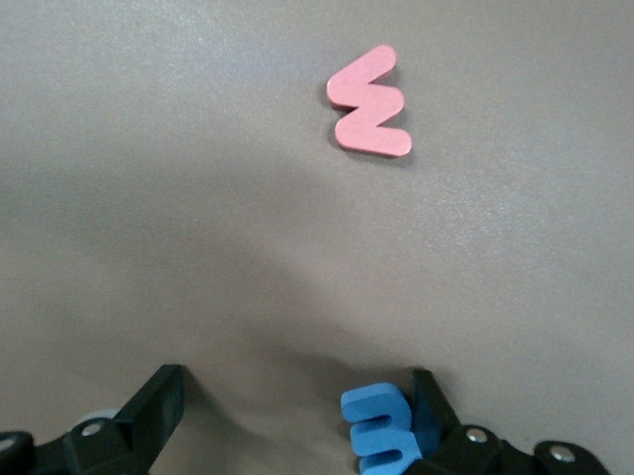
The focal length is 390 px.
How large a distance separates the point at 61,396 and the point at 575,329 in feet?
0.624

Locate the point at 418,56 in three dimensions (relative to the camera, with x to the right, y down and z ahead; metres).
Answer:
(0.033, -0.062, 0.128)

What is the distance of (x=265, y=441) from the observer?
0.469 ft

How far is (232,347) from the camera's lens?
139mm

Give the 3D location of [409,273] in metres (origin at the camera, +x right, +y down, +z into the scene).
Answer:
(0.032, 0.011, 0.136)

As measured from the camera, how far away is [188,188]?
5.28 inches

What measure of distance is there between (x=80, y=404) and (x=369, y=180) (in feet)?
0.444

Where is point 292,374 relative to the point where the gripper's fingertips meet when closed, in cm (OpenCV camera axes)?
(0.0, -1.4, -2.4)

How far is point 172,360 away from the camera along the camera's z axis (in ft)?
0.461

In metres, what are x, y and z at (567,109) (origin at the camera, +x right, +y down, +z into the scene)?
(0.084, -0.045, 0.129)

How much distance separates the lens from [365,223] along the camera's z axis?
0.134 metres

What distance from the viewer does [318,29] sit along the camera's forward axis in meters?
0.128

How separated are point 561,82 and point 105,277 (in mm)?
172

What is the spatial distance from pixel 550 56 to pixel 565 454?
0.120 meters

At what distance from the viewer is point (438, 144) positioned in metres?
0.131

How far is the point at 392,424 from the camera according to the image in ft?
0.440

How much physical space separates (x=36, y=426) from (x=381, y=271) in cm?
14.2

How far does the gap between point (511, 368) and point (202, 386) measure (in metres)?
0.113

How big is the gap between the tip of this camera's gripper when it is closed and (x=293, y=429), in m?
0.023

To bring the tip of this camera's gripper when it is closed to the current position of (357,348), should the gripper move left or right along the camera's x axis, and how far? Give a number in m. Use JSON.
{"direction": "right", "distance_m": 0.024}

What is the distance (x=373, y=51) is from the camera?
122 mm
